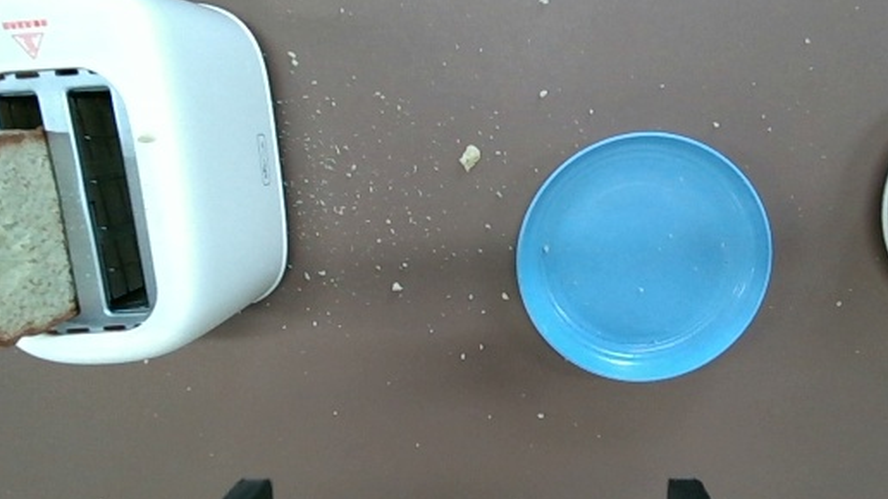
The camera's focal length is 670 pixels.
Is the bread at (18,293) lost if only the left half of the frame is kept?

no

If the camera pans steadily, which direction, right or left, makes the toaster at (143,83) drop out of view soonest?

right

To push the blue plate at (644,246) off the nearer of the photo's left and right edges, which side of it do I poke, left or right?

left

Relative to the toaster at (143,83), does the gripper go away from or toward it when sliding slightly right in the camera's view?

away from

